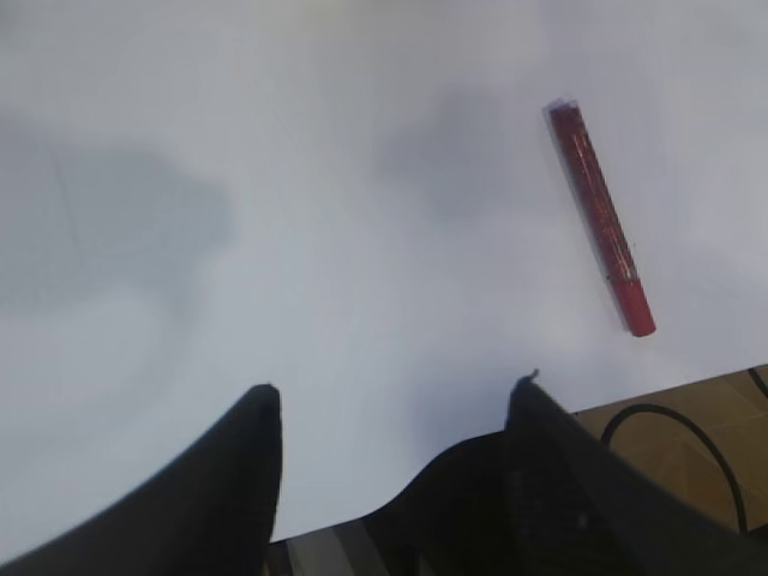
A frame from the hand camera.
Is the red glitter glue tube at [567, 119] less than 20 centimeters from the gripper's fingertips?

Nope.

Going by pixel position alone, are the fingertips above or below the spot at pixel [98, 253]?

Below.

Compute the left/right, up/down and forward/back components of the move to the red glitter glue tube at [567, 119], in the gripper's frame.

9.2 centimeters right, 3.4 centimeters up, 21.6 centimeters forward.

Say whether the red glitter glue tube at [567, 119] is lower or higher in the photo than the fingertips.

Higher.

